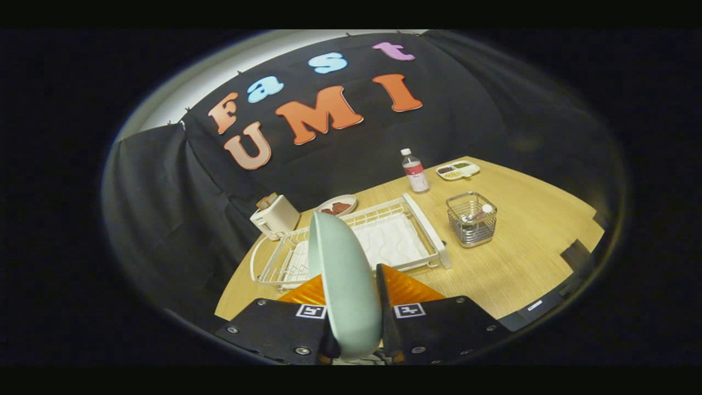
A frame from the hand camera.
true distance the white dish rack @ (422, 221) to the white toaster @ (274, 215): 21.1 inches
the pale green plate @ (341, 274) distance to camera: 3.7 inches
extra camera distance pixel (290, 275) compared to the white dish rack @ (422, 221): 5.0 inches
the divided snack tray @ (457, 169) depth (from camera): 23.4 inches
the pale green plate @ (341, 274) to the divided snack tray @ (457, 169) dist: 26.3 inches
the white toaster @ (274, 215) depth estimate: 24.6 inches
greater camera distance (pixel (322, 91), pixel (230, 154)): pixel (230, 154)
